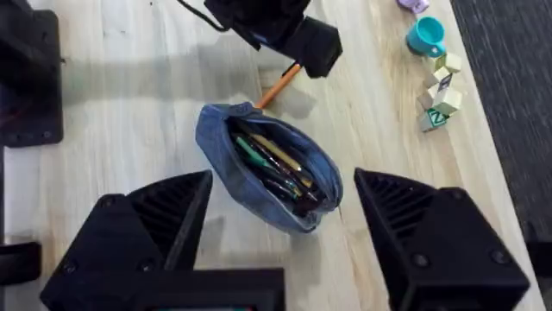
| extra depth of the surface at (539, 185) over the surface at (178, 66) | 113.3 cm |
| the surface at (436, 91)-the surface at (533, 199) closer to camera | the surface at (436, 91) |
| straight-line distance the surface at (217, 142) to the surface at (436, 91) | 37.8 cm |
| far object the surface at (217, 142) vs the surface at (395, 166) | the surface at (395, 166) |
| the surface at (173, 98) depth (from camera) | 48.0 cm |
